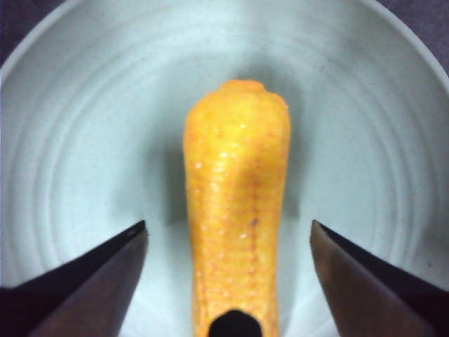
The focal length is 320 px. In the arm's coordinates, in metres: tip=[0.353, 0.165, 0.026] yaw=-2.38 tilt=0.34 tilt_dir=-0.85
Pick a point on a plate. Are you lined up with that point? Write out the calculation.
Plate: at (102, 84)
Where the gripper would land: (229, 228)
Offset right in the picture ≈ -0.055 m
Offset up in the picture ≈ 0.060 m
Picture right, in the arm's axes = (cos(yaw), sin(yaw)) = (cos(-2.38), sin(-2.38)) = (-0.724, -0.690)
Picture up, in the arm's axes = (-sin(yaw), cos(yaw)) = (0.690, -0.724)
Move = offset right × picture right + offset up × picture up = -0.055 × (-0.724, -0.690) + 0.060 × (0.690, -0.724) = (0.081, -0.005) m
Target = tip + move = (0.353, 0.165) + (0.081, -0.005) = (0.434, 0.160) m
Distance to move = √(0.081² + (-0.005)²) = 0.081 m
Lined up (within 0.02 m)? 0.081 ≥ 0.02, so no
